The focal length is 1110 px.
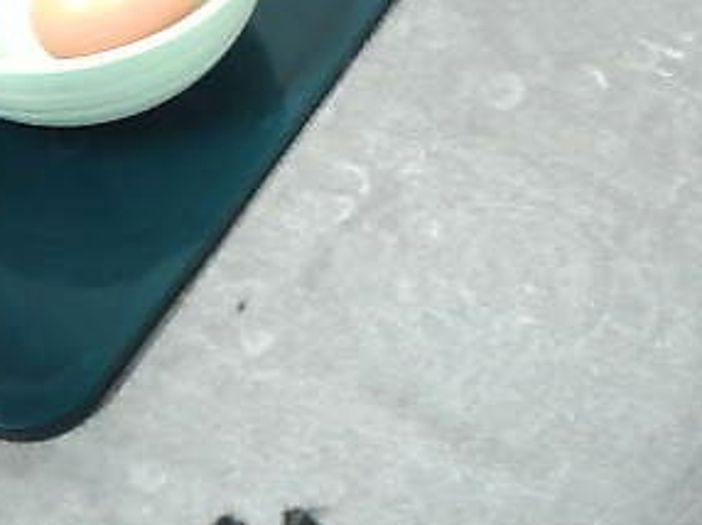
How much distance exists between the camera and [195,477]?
30.1 cm

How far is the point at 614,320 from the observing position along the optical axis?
0.33 metres

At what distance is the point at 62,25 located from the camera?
13.04 inches

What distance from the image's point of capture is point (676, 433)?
313mm

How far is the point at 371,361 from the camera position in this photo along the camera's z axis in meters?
0.32

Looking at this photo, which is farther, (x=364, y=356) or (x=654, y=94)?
(x=654, y=94)

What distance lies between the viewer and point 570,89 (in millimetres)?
375

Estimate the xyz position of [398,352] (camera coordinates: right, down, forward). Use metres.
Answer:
(0.014, 0.026, 0.323)

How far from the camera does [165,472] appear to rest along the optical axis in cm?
30.1

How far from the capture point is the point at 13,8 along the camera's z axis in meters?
0.37

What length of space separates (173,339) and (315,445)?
0.175 ft

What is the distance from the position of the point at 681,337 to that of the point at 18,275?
0.20 meters

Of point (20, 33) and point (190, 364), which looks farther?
point (20, 33)

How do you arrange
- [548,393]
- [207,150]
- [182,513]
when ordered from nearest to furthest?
[182,513], [548,393], [207,150]

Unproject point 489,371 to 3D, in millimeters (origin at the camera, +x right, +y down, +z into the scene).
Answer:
(39, 31, 321)

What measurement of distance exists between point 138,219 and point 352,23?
4.10 inches

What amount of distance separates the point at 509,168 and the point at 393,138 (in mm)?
38

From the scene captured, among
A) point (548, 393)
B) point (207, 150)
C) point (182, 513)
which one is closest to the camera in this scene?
point (182, 513)

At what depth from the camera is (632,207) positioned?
1.153ft

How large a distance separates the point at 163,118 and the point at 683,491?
19.3 cm

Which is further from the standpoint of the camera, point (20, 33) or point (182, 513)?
point (20, 33)

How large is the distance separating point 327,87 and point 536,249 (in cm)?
8.9

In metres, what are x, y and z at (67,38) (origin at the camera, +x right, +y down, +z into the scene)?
(-0.086, -0.068, 0.332)
